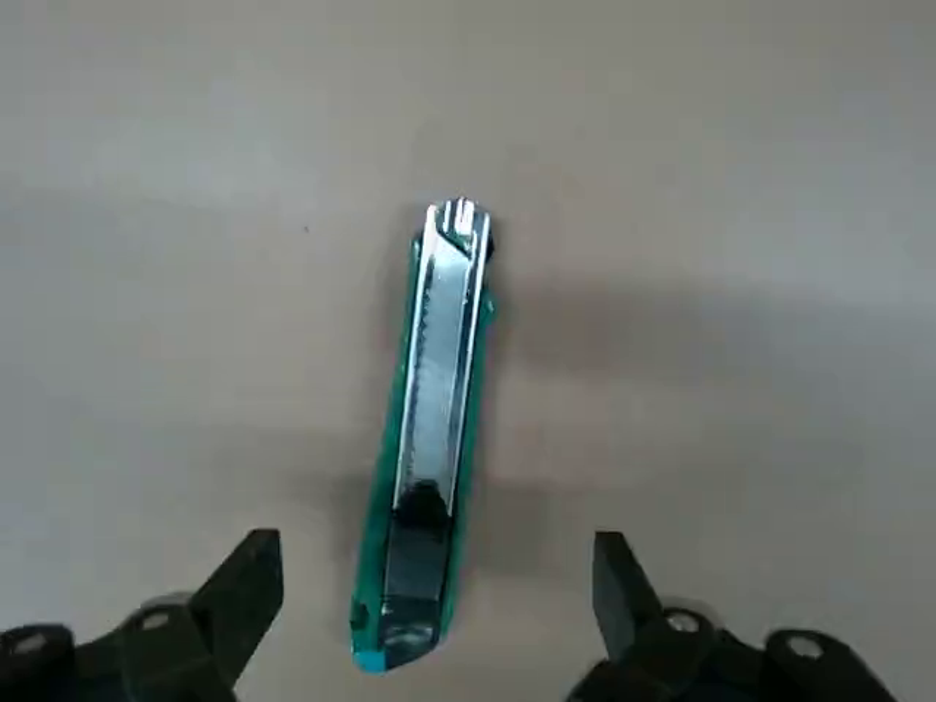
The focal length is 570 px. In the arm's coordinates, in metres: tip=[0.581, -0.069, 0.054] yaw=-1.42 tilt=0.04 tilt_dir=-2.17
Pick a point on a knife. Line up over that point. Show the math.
Knife: pixel (427, 438)
Spot straight below the gripper: (444, 490)
Offset right in the image ≈ -0.005 m
Offset up in the image ≈ 0.018 m
Image right, in the arm's axes = (cos(yaw), sin(yaw)) = (cos(-1.42), sin(-1.42)) = (0.150, -0.989)
Image up, in the arm's axes = (-sin(yaw), cos(yaw)) = (0.989, 0.150)
Move = offset right × image right + offset up × image up = -0.005 × (0.150, -0.989) + 0.018 × (0.989, 0.150) = (0.017, 0.008) m
Goal = tip + move = (0.581, -0.069) + (0.017, 0.008) = (0.598, -0.061) m
Length of the move = √(0.017² + 0.008²) = 0.019 m
Lined up to begin with (within 0.02 m)? 0.019 < 0.02, so yes
